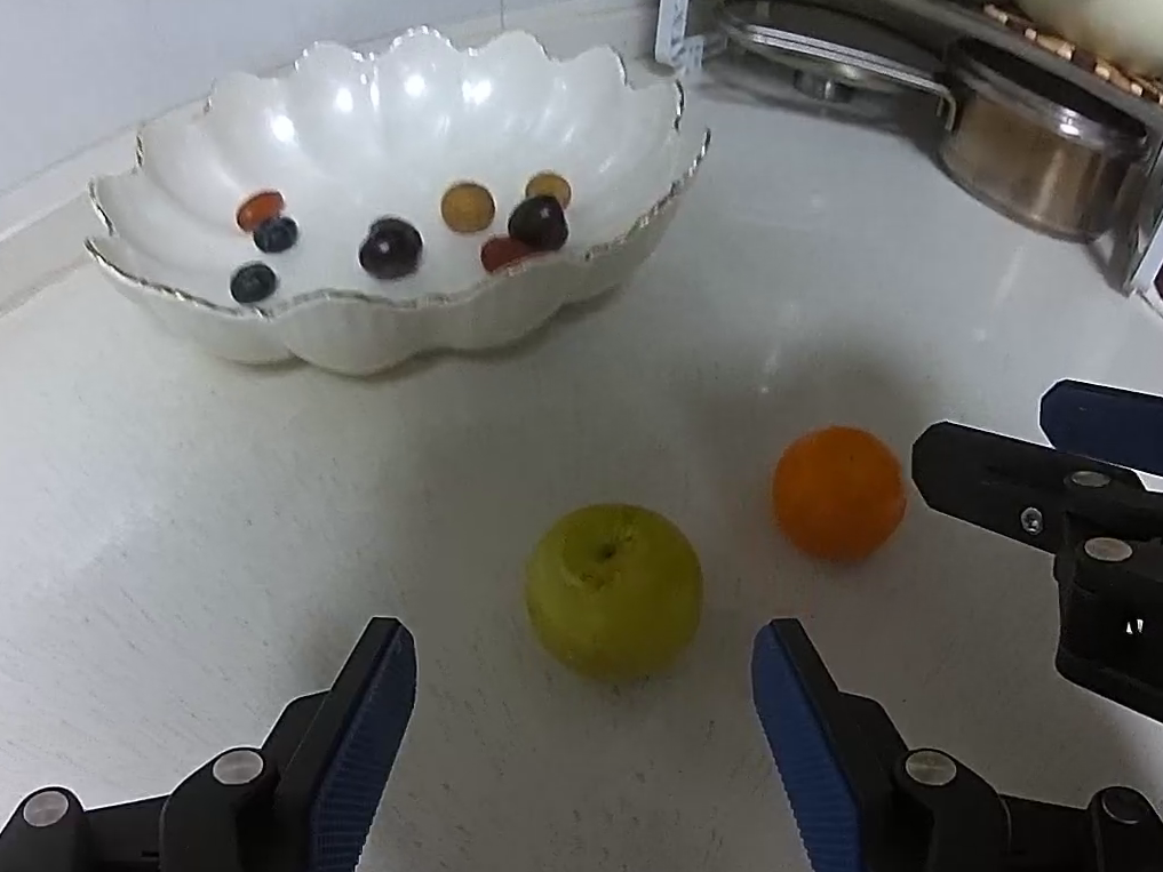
How far should the jaws open to grab the green apple?
=> Best guess: 46 millimeters.
What distance is there between the green apple at 613,575 and the white scalloped bowl at 359,136?
=> 328 millimeters or so.
the green apple or the orange nearer to camera
=> The green apple sits closer.
